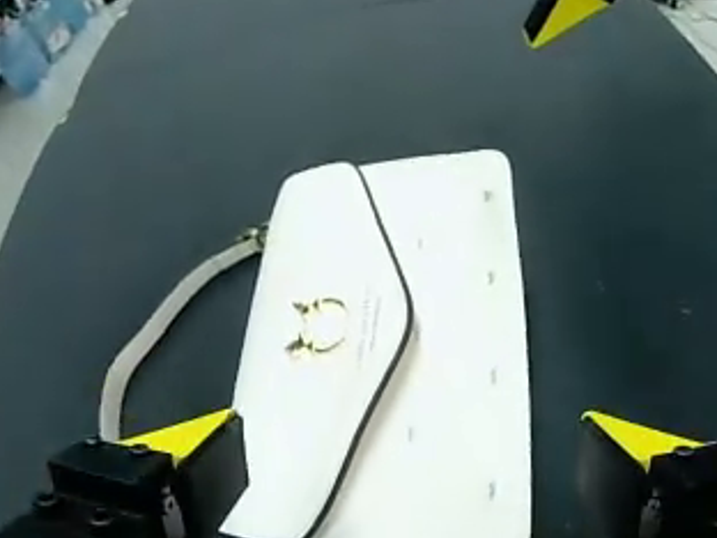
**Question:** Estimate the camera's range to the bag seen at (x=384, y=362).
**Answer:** 20 cm

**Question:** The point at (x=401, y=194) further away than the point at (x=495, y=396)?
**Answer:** Yes

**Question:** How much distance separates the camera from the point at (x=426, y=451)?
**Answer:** 18 cm

